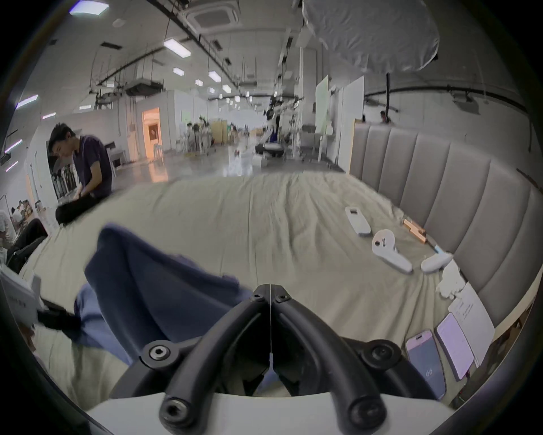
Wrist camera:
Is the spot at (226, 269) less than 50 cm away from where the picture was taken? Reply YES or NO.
YES
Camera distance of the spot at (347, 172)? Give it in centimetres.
95.3 cm
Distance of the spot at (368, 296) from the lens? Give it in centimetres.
24.9 cm
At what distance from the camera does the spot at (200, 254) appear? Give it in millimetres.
348 mm
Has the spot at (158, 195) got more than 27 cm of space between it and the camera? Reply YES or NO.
YES
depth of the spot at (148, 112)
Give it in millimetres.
4664 mm
